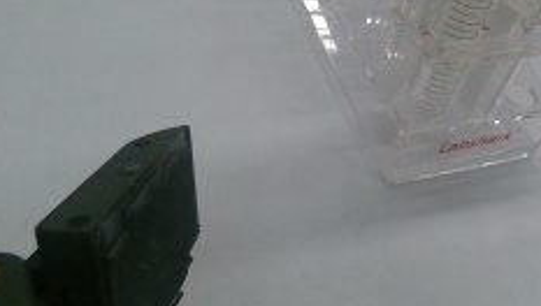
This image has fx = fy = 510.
Quick one: the spot at pixel (x=419, y=110) or the spot at pixel (x=49, y=126), which is farther out from the camera?
The spot at pixel (x=49, y=126)
What distance is the spot at pixel (x=112, y=98) from the camera at? Report lengths in cm.
About 24.0 centimetres
Give me the depth of the spot at pixel (x=54, y=195). Report lengths in cm.
About 20.5 centimetres
Looking at this photo, would you say the spot at pixel (x=103, y=188) is nearer to the camera than the spot at pixel (x=231, y=54)? Yes or no?
Yes
What depth does the camera see the spot at pixel (x=231, y=112) at? Report lengths in cm.
About 23.8 centimetres
Work out how far the spot at pixel (x=54, y=195) is from the spot at pixel (x=49, y=126). Report lengths in cm.
About 3.7 centimetres
